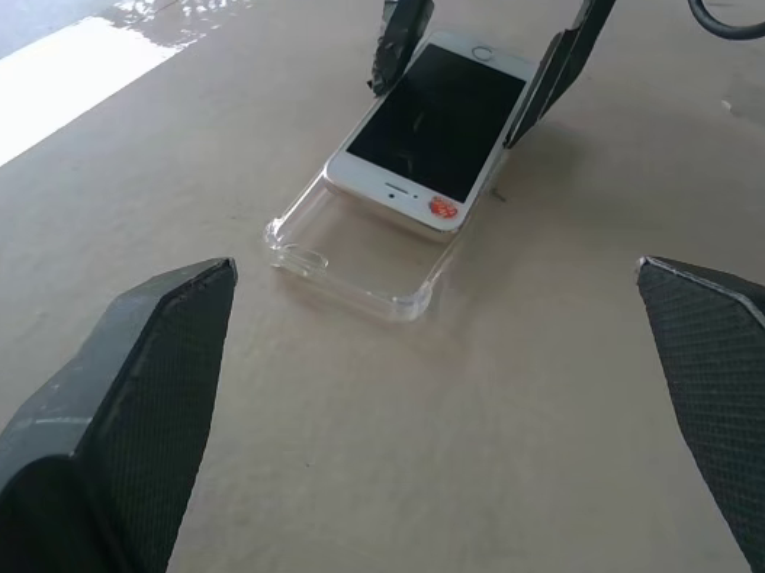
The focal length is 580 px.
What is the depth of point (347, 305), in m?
0.183
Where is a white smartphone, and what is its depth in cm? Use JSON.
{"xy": [421, 154], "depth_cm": 22.8}
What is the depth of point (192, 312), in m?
0.081
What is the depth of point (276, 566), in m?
0.131
